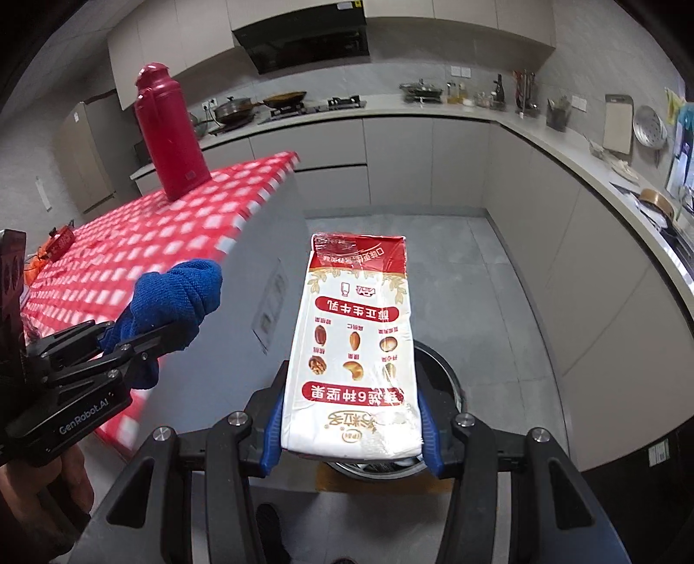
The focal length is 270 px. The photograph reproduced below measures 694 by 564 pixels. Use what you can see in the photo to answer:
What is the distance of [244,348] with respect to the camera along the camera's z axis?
1.357 ft

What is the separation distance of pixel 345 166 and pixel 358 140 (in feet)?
0.703

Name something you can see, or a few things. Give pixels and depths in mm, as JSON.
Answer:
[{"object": "round dark trash bin", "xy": [442, 382], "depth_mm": 394}, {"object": "empty milk carton", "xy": [355, 347], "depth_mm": 104}]

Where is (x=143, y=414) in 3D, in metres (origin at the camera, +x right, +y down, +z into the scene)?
(-0.198, 0.111, 0.180)

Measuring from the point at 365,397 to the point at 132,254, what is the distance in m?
0.531

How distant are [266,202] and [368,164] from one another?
53.79 inches

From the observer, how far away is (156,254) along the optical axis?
0.361 m

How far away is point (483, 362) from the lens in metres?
1.065

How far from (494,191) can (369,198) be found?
2.926 feet

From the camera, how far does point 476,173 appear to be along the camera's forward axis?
1.532m

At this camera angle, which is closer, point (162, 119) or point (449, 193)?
point (162, 119)

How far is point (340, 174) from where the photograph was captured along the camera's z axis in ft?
5.517

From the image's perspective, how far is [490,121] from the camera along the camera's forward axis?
1.241 meters

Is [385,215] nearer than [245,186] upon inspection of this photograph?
No

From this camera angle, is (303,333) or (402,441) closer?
(402,441)

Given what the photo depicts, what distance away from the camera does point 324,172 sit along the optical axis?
1.675m

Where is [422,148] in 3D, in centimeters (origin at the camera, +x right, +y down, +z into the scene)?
(46.5, -96.5, 146.5)

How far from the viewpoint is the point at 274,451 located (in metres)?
0.072
